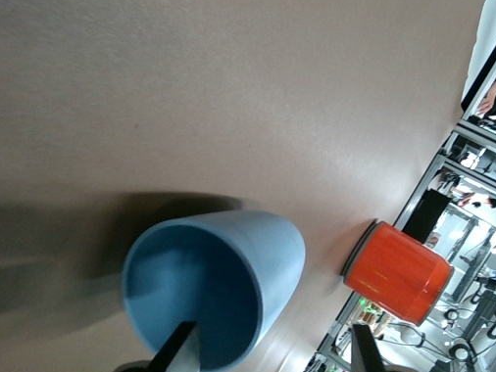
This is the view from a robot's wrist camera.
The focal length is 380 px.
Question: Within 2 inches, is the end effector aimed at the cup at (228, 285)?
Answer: Yes

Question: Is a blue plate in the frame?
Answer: No

